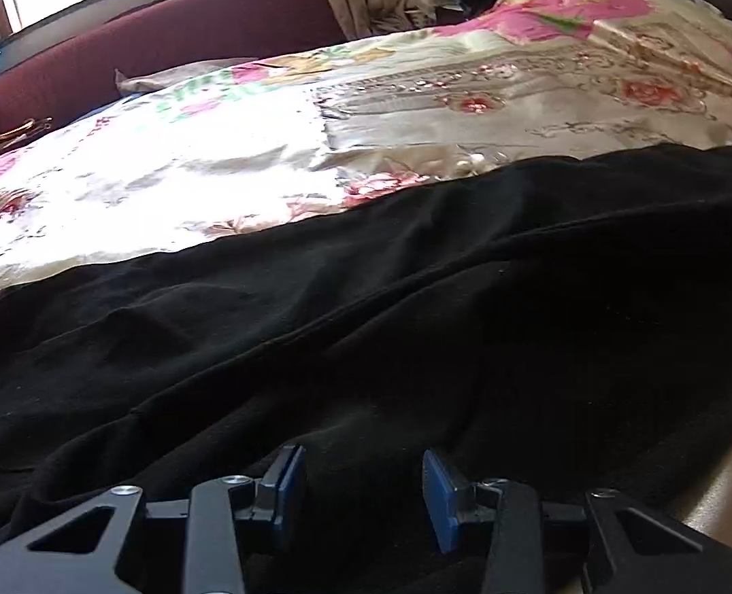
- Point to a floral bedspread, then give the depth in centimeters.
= (x=196, y=166), 57.2 centimetres
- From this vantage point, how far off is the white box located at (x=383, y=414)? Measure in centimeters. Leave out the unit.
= Not in the image
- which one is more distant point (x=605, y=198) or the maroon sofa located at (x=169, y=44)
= maroon sofa located at (x=169, y=44)
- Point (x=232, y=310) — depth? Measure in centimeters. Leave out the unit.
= 31.1
